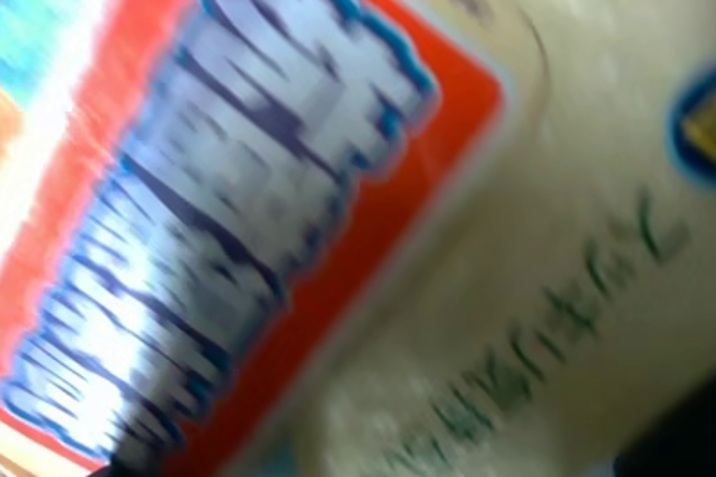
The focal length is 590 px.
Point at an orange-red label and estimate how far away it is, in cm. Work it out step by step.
Pixel: (294, 110)
Opposite edges: (76, 120), (343, 316)
Span in the image = √((343 − 76)² + (316 − 120)²) = 331 px
Physical span ≈ 4.0 cm
Distance from the camera = focal length × physical span / span in the image = 590 × 4.0 / 331 = 7.1 cm
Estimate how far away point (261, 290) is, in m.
0.075
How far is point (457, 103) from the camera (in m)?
0.063
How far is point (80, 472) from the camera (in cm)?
9.6
